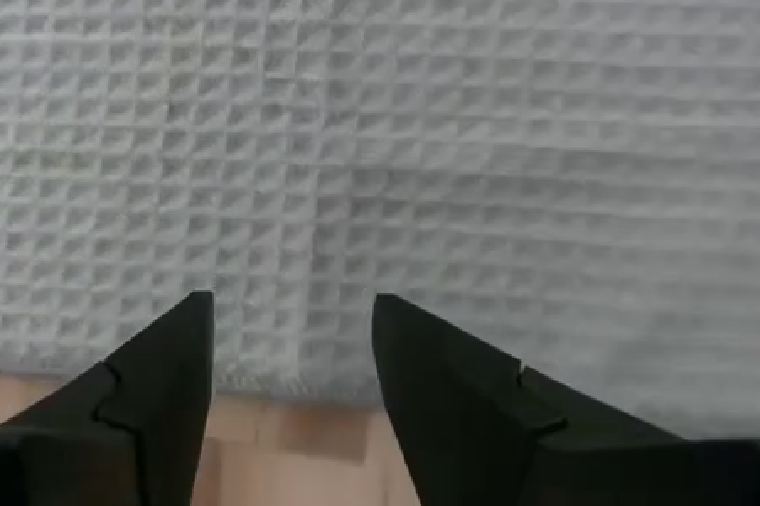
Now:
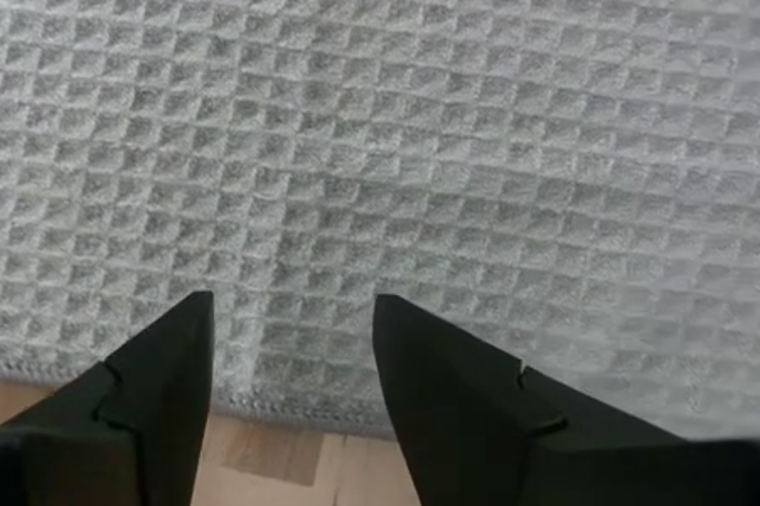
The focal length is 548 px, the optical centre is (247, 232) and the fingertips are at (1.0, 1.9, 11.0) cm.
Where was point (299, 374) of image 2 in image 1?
[343, 357]
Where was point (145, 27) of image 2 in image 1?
[173, 45]
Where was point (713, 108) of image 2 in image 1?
[733, 67]
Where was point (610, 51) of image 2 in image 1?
[622, 21]
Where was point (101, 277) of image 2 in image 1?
[150, 279]
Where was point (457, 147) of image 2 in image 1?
[477, 128]
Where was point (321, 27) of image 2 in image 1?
[336, 28]
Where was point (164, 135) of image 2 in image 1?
[198, 143]
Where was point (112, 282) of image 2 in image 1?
[160, 283]
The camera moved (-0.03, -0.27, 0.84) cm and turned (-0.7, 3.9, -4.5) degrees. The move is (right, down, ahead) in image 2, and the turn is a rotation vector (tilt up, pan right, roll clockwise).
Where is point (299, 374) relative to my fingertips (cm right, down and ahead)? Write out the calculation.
Same point in image 1: (343, 357)
Lens distortion: small
Without the rotation = (343, 357) rotated by (0.7, -3.9, 4.5) degrees = (295, 355)
Disparity in y = 355 − 374 = -19 px
Pixels from centre = 355 − 232 = 123 px
Depth = (focal length × move down − pixels from centre × move ahead) / disparity = (548 × (-0.27) − 123 × 0.84) / (-19) = (-147.96 − 103.32) / (-19) = -251.28 / (-19) = 13.2 cm
Right of the camera = (x − centre x) × depth / focal length = (299 − 247) × 13.2 / 548 = 1.3 cm
Down from the camera = (y − centre y) × depth / focal length = (374 − 232) × 13.2 / 548 = 3.4 cm
Offset = (right, down, depth) − fingertips = (1.3, 3.4, 13.2) − (1.0, 1.9, 11.0) = (0.3, 1.5, 2.2) cm
Would closing now pinch that exact spot? no
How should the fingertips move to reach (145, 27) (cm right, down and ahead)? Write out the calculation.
Same point in image 1: (173, 45)
Lens distortion: small
Without the rotation = (173, 45) rotated by (0.7, -3.9, 4.5) degrees = (150, 29)
Disparity in x = 150 − 145 = 5 px, too small to triangulate
Depth by eye ≈ 13.0 cm
Right of the camera = (x − centre x) × depth / focal length = (145 − 247) × 13.0 / 548 = -2.4 cm
Down from the camera = (y − centre y) × depth / focal length = (27 − 232) × 13.0 / 548 = -4.9 cm
Offset = (right, down, depth) − fingertips = (-2.4, -4.9, 13.0) − (1.0, 1.9, 11.0) = (-3.4, -6.8, 2.0) cm
Would closing now pinch that exact spot? no
